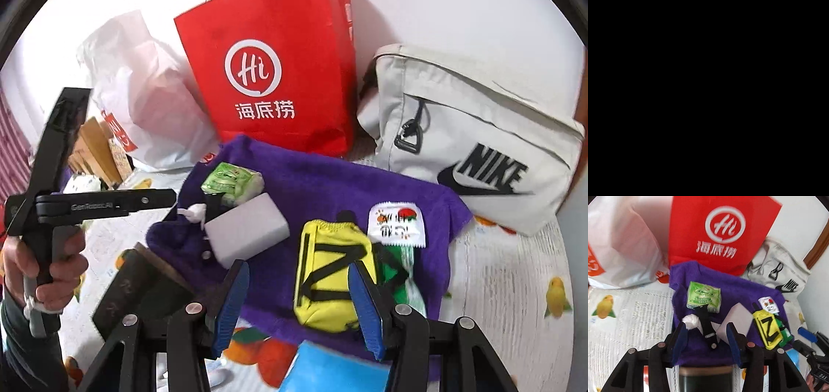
[INFO] camera-to-black strap located at <707, 327> distance: 19.0 centimetres
[INFO] the white wad located at <691, 320> camera distance: 18.2 centimetres
[INFO] deeper object, the white snack packet located at <769, 304> vs the red paper bag located at <721, 224>: The white snack packet
[INFO] viewer distance to the green tissue pack located at <703, 299>: 20.9 centimetres
